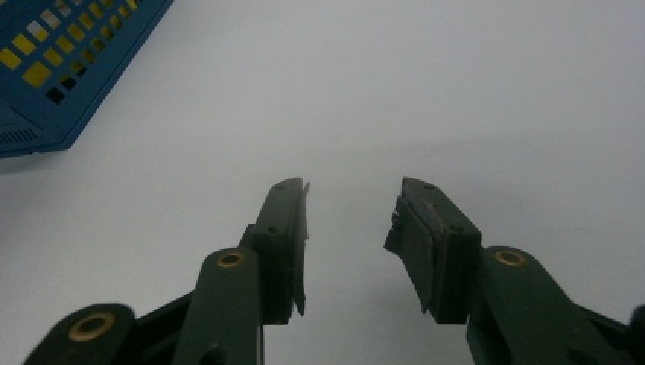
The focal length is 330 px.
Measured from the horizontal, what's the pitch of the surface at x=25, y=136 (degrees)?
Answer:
89
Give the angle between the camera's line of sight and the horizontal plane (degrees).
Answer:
51
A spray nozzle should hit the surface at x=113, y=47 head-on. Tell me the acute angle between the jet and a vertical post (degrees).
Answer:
90
